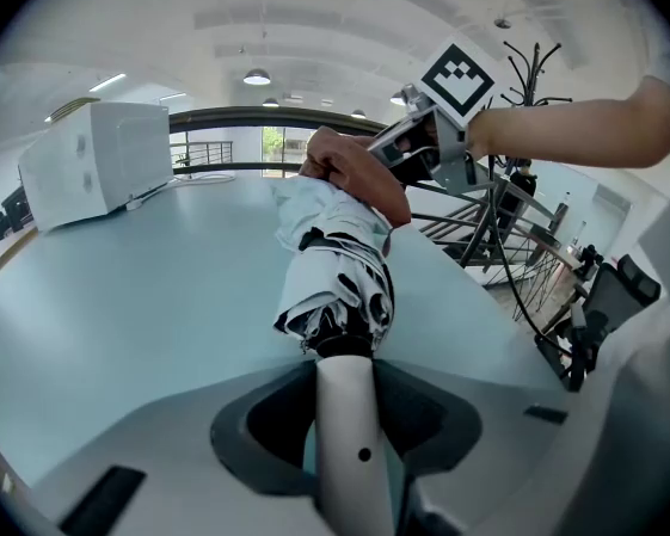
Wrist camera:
From the lens, pixel x=469, y=318 is about 16 centimeters away.
The distance from the camera to pixel x=215, y=203 is 34 centimeters.
The distance separating pixel x=182, y=322 and pixel x=260, y=258 is roughly 11 centimeters.
The camera sees pixel x=260, y=258 at a depth of 20 centimeters.
Comparing how far pixel x=265, y=324 and pixel x=323, y=260 are from the camera, the farther is pixel x=265, y=324.
